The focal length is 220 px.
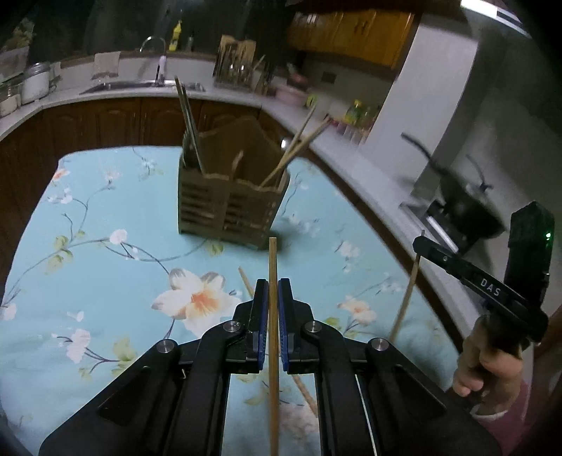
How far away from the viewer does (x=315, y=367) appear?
66 millimetres

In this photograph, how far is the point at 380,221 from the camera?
539 millimetres

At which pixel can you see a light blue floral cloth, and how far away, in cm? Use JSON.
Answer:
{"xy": [105, 263], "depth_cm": 24.1}

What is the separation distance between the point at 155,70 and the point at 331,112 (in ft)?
4.524

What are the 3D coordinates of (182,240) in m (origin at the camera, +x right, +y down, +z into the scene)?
(-0.139, 0.016, 0.322)

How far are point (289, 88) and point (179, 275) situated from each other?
5.316 feet

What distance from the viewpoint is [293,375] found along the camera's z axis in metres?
0.220

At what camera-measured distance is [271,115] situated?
1069 mm

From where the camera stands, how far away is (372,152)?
0.888 m

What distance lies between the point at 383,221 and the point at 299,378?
1.505ft

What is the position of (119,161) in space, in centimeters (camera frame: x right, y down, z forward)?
(-36.8, -16.8, 41.6)

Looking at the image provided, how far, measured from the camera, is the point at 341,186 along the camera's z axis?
66.6 cm

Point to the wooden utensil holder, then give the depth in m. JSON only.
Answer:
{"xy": [228, 207], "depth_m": 0.302}

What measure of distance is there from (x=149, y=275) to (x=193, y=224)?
0.346ft

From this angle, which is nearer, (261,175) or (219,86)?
(261,175)

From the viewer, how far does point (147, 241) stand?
29.6cm

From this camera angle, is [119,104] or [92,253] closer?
[92,253]

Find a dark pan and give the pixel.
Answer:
(466, 210)

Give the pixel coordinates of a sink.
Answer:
(139,84)

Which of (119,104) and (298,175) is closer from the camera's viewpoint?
(298,175)

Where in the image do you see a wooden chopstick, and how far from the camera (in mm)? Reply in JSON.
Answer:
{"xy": [273, 260], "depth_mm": 140}

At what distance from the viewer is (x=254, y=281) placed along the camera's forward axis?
1.016 feet
